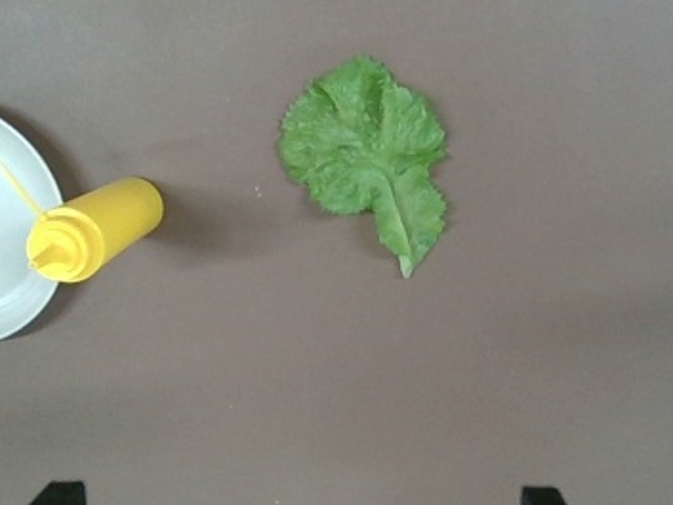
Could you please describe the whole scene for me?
A ruffled green leaf that looks like lettuce lies on a plain grayish-brown surface. To the left, a yellow squeeze bottle lies on its side with its nozzle end over the edge of a white plate that is only partly in view. Two dark gripper tips are visible along the bottom edge of the photo.
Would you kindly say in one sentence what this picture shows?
The picture shows a green lettuce-like leaf, a yellow squeeze bottle and part of a white plate on a plain surface, seen from above.
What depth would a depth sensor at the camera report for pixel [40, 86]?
22.7 inches
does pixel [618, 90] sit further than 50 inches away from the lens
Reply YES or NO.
NO
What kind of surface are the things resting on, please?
A plain grayish-brown surface.
